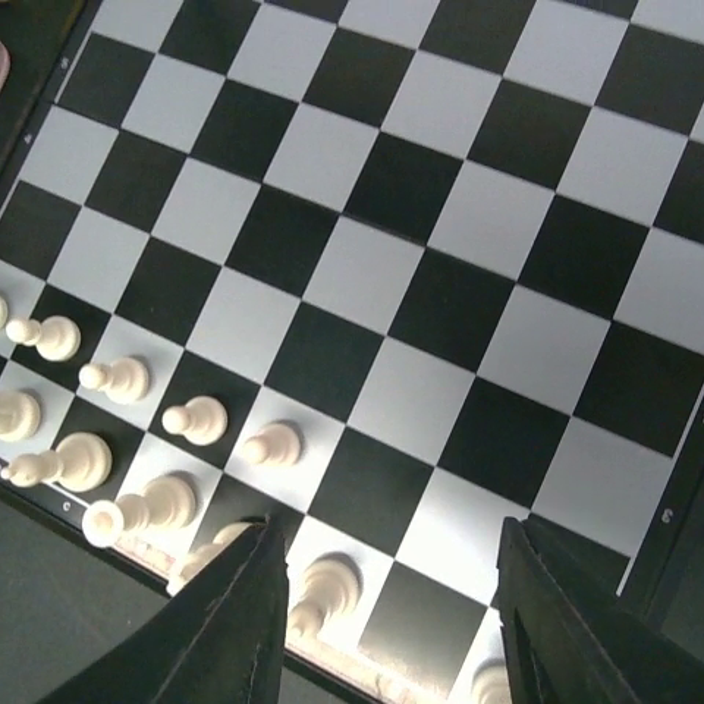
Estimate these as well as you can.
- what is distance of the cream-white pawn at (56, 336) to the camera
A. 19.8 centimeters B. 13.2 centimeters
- A.
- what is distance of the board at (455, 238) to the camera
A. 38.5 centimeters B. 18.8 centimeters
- B.
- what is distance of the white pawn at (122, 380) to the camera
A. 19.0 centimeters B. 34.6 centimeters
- A.
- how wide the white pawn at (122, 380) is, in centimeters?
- 1.4 centimeters.
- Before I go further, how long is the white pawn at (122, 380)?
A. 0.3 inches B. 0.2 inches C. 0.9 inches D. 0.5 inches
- C.
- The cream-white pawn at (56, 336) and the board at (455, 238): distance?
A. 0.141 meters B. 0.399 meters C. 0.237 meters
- A.
